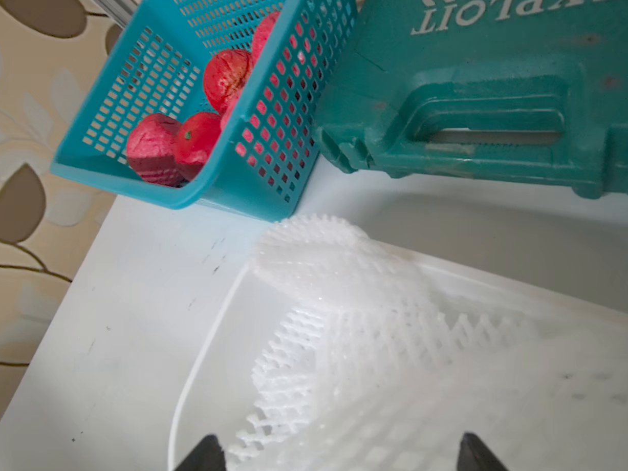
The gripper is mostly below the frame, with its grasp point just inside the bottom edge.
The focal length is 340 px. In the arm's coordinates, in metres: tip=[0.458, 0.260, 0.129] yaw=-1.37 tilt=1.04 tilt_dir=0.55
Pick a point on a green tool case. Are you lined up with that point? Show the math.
Green tool case: pixel (593, 75)
Spot straight below the gripper: (445, 454)
Error right in the image ≈ 0.102 m
Error up in the image ≈ 0.142 m
Image right, in the arm's axes = (cos(yaw), sin(yaw)) = (cos(-1.37), sin(-1.37)) = (0.199, -0.980)
Image up, in the arm's axes = (-sin(yaw), cos(yaw)) = (0.980, 0.199)
Move = error right × image right + error up × image up = 0.102 × (0.199, -0.980) + 0.142 × (0.980, 0.199) = (0.159, -0.072) m
New position = tip + move = (0.458, 0.260) + (0.159, -0.072) = (0.617, 0.188) m
Distance to move = √(0.159² + (-0.072)²) = 0.175 m
Lined up (within 0.02 m)? 0.175 ≥ 0.02, so no
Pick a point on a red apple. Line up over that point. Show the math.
Red apple: pixel (228, 68)
Spot straight below the gripper: (445, 454)
Error right in the image ≈ -0.152 m
Error up in the image ≈ 0.318 m
Image right, in the arm's axes = (cos(yaw), sin(yaw)) = (cos(-1.37), sin(-1.37)) = (0.199, -0.980)
Image up, in the arm's axes = (-sin(yaw), cos(yaw)) = (0.980, 0.199)
Move = error right × image right + error up × image up = -0.152 × (0.199, -0.980) + 0.318 × (0.980, 0.199) = (0.281, 0.212) m
New position = tip + move = (0.458, 0.260) + (0.281, 0.212) = (0.739, 0.472) m
Distance to move = √(0.281² + 0.212²) = 0.352 m
Lined up to begin with (within 0.02 m)? 0.352 ≥ 0.02, so no
